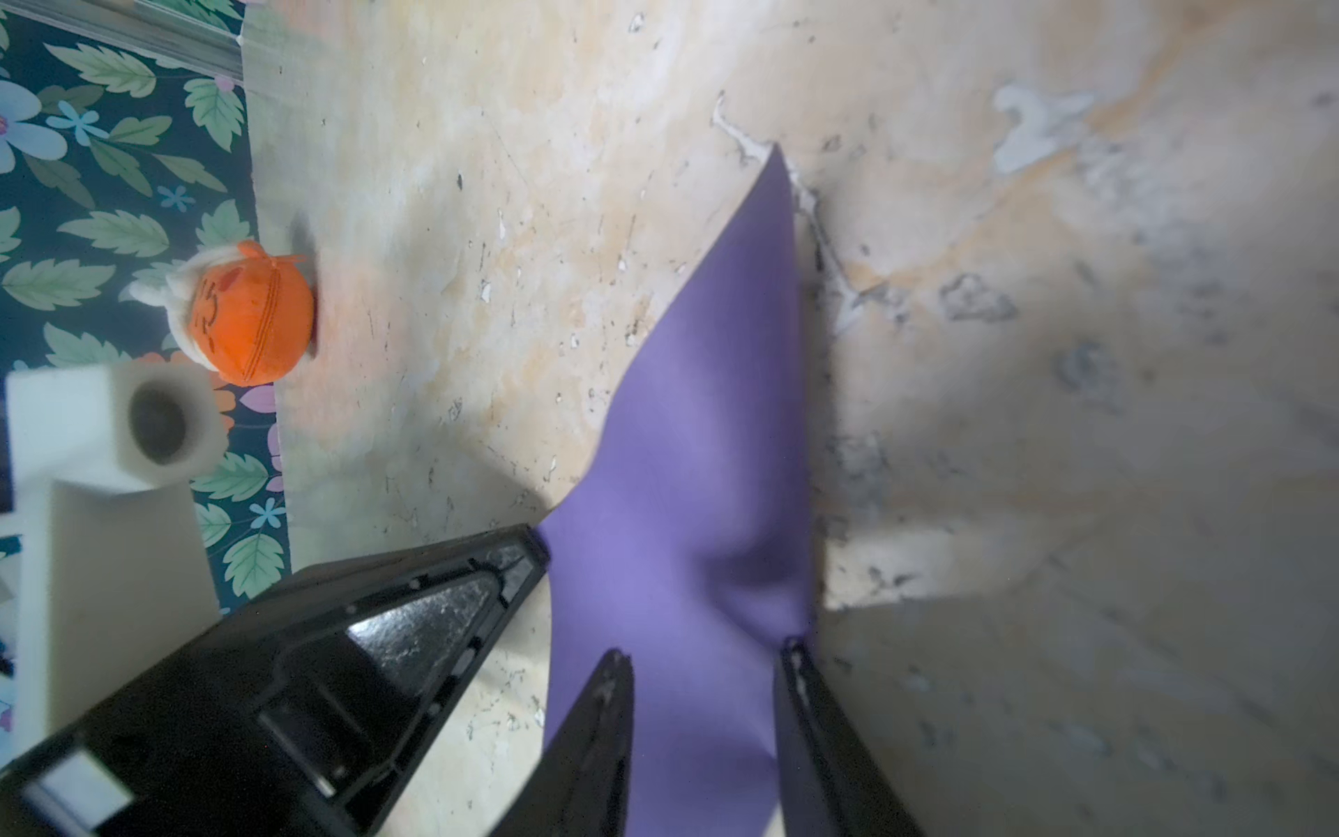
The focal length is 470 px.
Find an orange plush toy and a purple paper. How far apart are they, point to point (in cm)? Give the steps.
Orange plush toy: at (239, 303), depth ≈ 31.0 cm
Purple paper: at (681, 570), depth ≈ 11.4 cm
Offset across the image ≈ 31.3 cm
Depth offset = 31.0 - 11.4 = 19.6 cm
Straight-line distance = √(offset across the image² + depth offset²) = √(31.3² + 19.6²) = 36.9 cm
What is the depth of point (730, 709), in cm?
10.8
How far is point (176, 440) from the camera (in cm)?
12.2
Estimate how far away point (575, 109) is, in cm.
13.6
